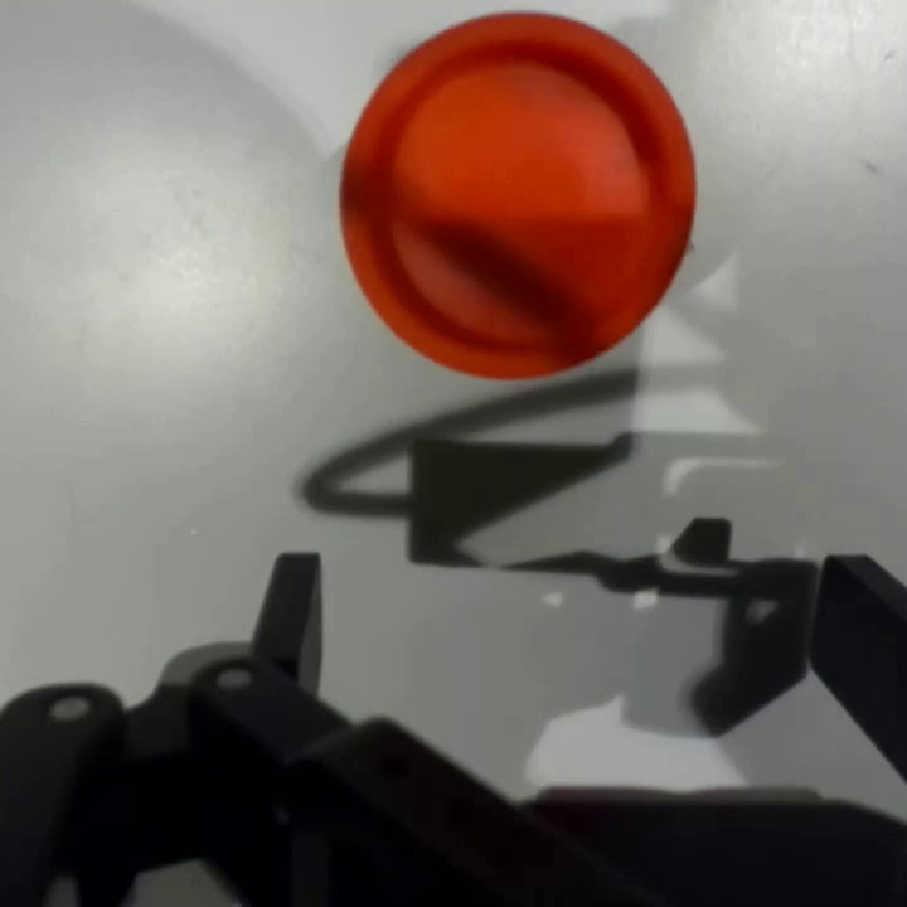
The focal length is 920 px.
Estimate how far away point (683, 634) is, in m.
0.206
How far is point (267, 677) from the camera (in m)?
0.115
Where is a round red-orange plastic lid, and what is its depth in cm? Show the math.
Position in the image: (519, 189)
Opposite edges: (339, 196), (695, 196)
Apparent span = 695 - 339 = 356 px
True span ≈ 5.1 cm
Depth = focal length * true span / apparent span = 920 * 5.1 / 356 = 13.2 cm
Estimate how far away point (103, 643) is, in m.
0.224
